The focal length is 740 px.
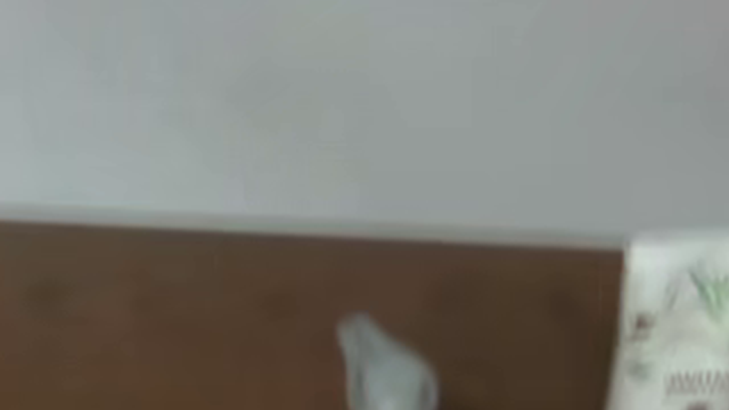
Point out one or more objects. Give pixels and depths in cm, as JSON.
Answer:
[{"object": "white tube", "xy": [693, 383], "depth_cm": 31.5}]

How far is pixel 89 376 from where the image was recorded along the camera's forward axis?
1.691ft

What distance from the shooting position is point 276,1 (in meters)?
0.558

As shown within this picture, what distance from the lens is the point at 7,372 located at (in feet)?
1.702

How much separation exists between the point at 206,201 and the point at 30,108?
0.167m

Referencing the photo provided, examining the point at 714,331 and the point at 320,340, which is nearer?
the point at 714,331

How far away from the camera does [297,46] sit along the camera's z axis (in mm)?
575

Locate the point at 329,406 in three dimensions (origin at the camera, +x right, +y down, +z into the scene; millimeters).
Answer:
(-24, 135, 490)

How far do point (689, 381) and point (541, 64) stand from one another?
0.998 feet

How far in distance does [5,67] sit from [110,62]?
0.094 metres

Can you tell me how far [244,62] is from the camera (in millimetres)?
588

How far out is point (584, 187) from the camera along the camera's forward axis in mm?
613

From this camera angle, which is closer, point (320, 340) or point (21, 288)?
point (320, 340)

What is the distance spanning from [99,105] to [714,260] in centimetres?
50.5

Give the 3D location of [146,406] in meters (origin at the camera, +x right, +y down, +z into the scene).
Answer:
(-0.146, 0.136, 0.490)

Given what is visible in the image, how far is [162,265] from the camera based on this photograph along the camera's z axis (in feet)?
2.049

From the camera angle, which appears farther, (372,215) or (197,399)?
(372,215)

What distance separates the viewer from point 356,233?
0.661 m
